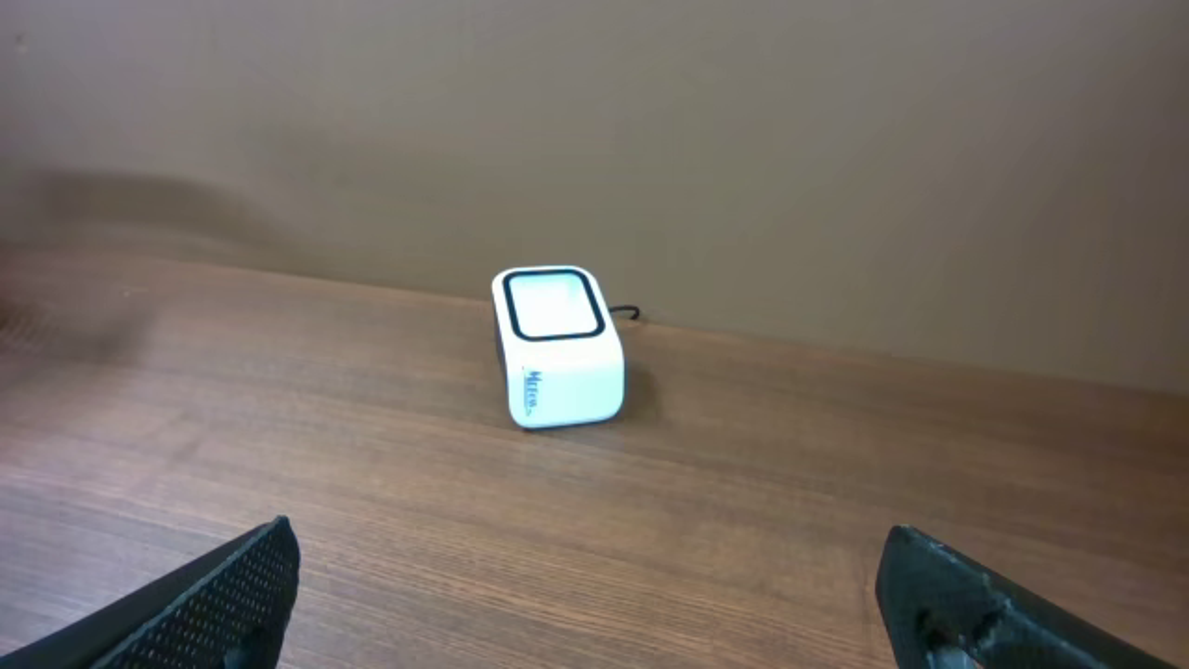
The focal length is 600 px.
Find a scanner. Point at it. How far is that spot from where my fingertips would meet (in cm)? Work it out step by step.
Where the fingertips would meet: pixel (587, 554), depth: about 9.5 cm
Scanner: pixel (554, 348), depth: about 44.6 cm
Forward = object depth - fingertip depth = 44.6 - 9.5 = 35.1 cm
Right of the fingertips: about -2.5 cm
Down from the fingertips: about -2.4 cm
Straight-line distance = sqrt(forward^2 + right^2 + down^2) = sqrt(35.1^2 + (-2.5)^2 + (-2.4)^2) = 35.3 cm
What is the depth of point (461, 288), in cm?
68.9
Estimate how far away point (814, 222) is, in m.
0.563
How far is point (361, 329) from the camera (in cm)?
60.4
